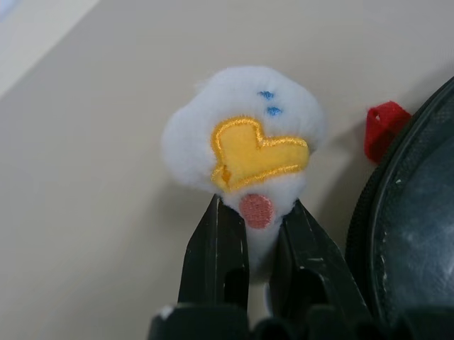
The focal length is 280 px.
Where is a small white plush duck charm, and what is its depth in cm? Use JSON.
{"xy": [241, 127], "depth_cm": 7.6}
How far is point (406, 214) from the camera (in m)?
0.093
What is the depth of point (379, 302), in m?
0.083
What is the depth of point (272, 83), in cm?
8.2
